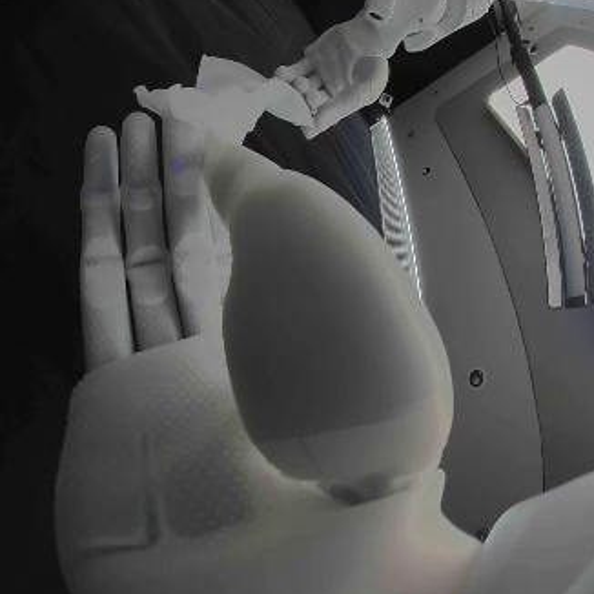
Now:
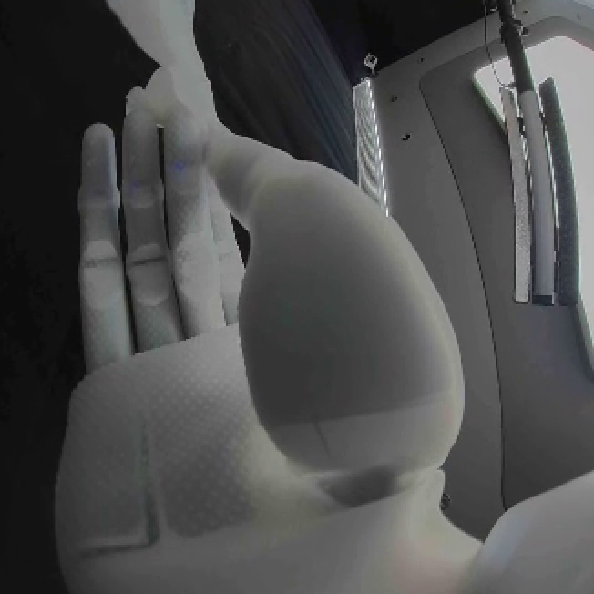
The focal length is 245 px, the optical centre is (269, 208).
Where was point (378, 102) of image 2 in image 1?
[396, 140]
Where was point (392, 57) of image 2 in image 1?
[407, 93]
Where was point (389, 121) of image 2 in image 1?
[408, 157]
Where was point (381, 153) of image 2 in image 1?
[403, 190]
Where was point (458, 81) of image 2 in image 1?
[473, 108]
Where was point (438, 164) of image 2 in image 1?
[460, 194]
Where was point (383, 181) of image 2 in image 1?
[407, 218]
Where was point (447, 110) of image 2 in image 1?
[464, 138]
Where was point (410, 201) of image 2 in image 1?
[436, 233]
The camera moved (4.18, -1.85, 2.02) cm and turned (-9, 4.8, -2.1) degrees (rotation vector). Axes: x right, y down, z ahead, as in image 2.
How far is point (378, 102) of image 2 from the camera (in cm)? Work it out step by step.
In image 1: (396, 140)
Lens distortion: too large to triangulate
Estimated depth ~ 246.1 cm
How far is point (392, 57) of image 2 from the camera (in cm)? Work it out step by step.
In image 1: (407, 93)
Lens distortion: too large to triangulate
Estimated depth ~ 251.3 cm
